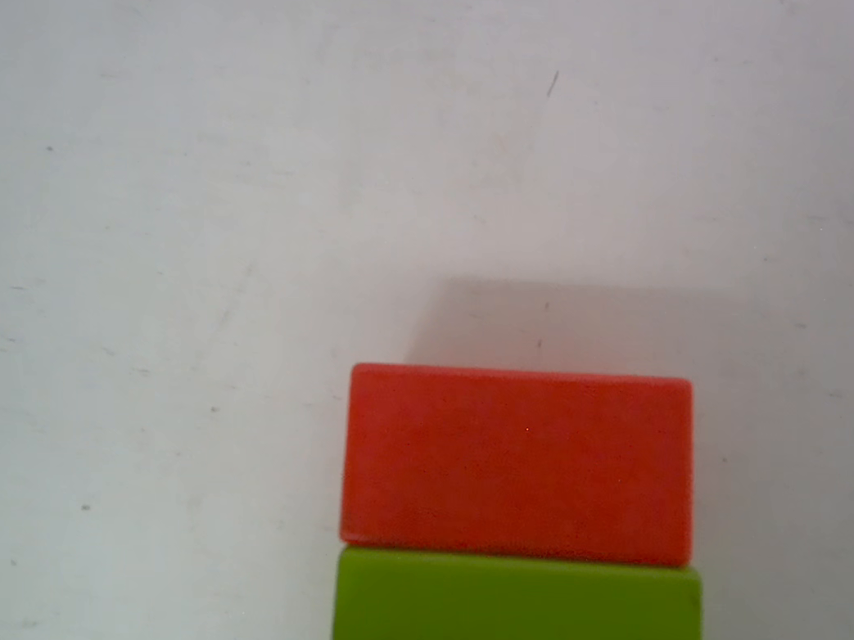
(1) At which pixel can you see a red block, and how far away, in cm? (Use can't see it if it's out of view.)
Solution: (518, 465), 9.0 cm
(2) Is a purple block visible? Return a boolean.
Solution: False
